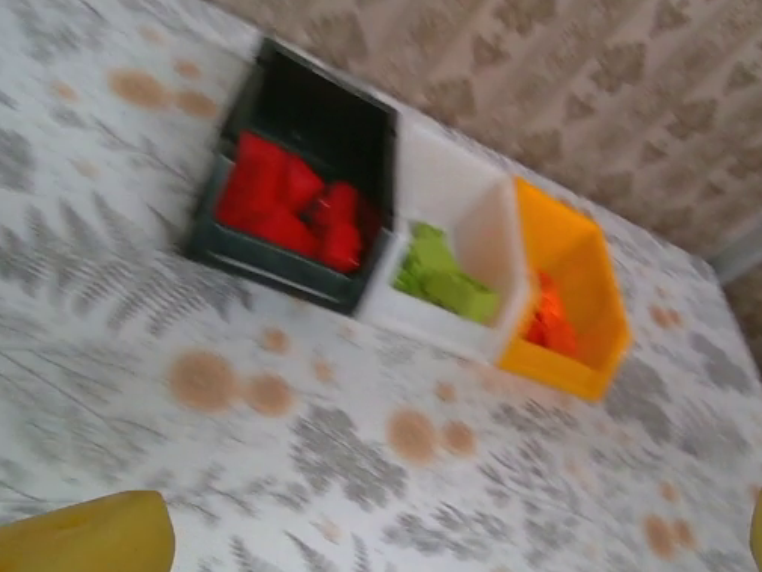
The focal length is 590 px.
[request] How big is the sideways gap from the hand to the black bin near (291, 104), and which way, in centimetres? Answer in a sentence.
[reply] My estimate is 12.9 cm to the left.
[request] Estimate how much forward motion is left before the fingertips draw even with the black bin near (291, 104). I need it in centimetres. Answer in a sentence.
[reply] That'd be 41.6 cm.
